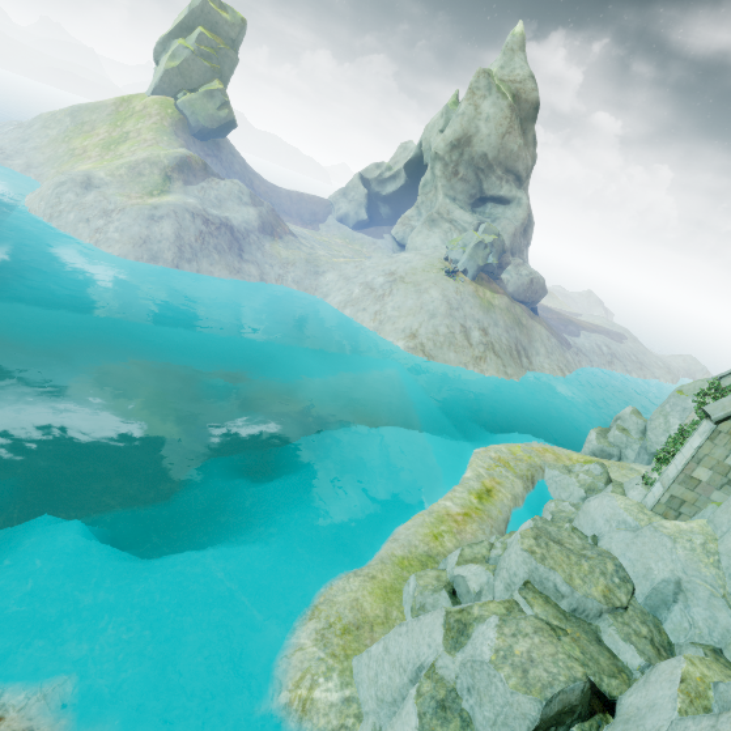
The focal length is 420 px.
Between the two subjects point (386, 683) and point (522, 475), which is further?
point (522, 475)

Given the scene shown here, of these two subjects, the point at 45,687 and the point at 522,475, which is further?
the point at 522,475

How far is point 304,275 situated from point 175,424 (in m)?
21.6

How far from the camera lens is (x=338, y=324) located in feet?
131

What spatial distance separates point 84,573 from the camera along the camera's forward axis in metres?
12.1

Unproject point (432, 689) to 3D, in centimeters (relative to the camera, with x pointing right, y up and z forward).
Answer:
(137, -664, 837)

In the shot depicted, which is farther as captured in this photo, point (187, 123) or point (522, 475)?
point (187, 123)

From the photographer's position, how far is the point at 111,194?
38161 millimetres

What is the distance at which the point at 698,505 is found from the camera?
41.5 feet

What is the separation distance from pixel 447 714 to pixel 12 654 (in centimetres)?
998

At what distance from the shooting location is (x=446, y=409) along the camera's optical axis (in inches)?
1344

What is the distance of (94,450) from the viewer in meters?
26.0

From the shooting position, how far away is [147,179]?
1608 inches

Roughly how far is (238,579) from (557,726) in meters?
9.40

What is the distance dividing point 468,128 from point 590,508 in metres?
47.4

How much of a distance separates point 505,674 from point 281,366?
27.6 meters

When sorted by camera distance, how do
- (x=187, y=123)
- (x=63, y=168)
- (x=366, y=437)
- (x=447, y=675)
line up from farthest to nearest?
(x=187, y=123) > (x=63, y=168) > (x=366, y=437) > (x=447, y=675)

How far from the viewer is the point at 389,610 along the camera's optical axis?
12.9 m

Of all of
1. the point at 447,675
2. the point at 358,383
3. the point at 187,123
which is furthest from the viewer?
the point at 187,123

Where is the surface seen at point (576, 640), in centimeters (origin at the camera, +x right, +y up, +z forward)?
(488, -636, 937)

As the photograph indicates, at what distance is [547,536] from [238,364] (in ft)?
88.1

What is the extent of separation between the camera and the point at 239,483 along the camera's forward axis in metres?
20.4

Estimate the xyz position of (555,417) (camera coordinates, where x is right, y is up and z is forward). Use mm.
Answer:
(18160, -5024, 39218)
